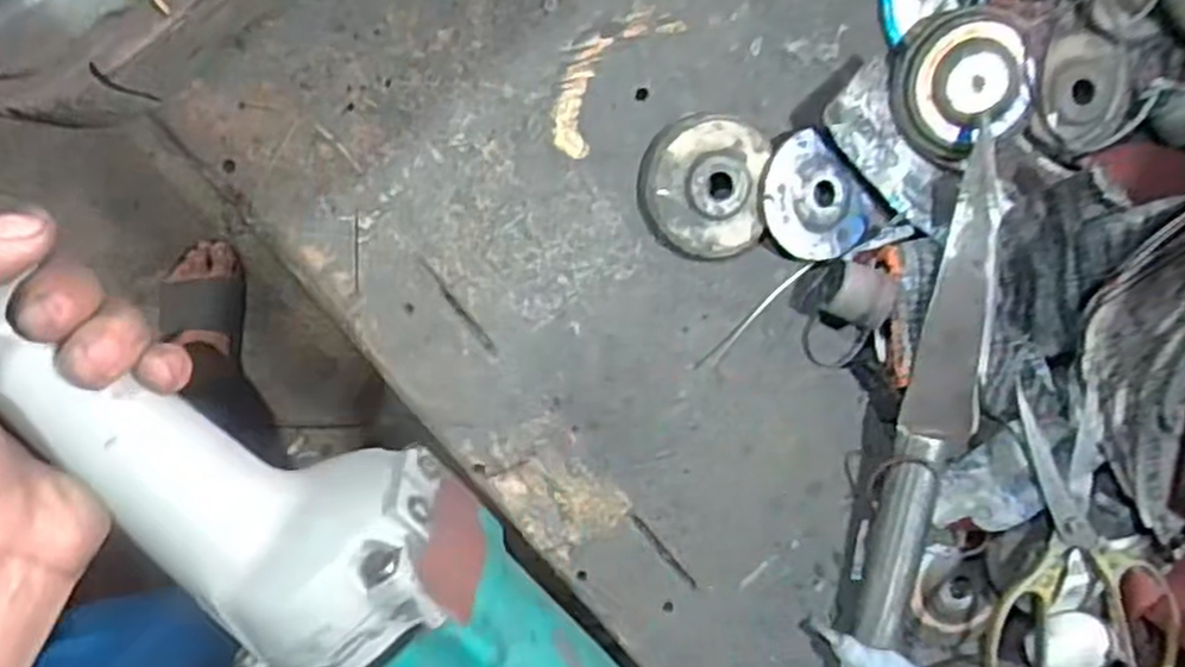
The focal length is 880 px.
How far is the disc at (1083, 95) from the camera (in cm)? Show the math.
Edges: (1083, 29), (1083, 155)
Actual span: about 7.6 cm
Apparent span = 155 - 29 = 126 px
Distance = focal length * actual span / apparent span = 880 * 7.6 / 126 = 53.1 cm
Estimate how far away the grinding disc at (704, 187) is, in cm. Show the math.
Edges: (704, 114), (704, 260)
Actual span: about 8.5 cm
Apparent span = 260 - 114 = 146 px
Distance = focal length * actual span / apparent span = 880 * 8.5 / 146 = 51.2 cm
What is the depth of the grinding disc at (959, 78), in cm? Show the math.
Edges: (955, 10), (955, 168)
Actual span: about 9.1 cm
Apparent span = 168 - 10 = 158 px
Distance = focal length * actual span / apparent span = 880 * 9.1 / 158 = 50.7 cm
